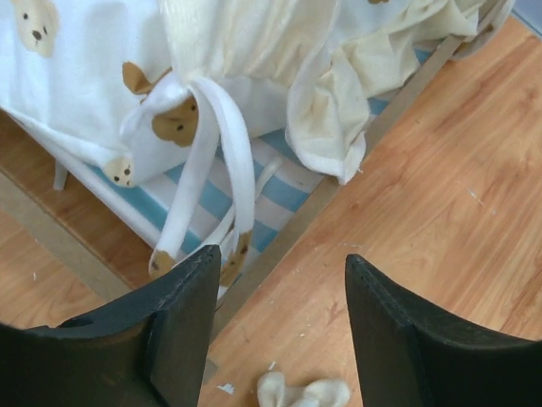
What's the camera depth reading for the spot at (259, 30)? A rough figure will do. 17 centimetres
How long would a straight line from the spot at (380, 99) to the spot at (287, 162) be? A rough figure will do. 10 centimetres
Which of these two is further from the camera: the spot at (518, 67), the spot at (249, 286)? The spot at (518, 67)
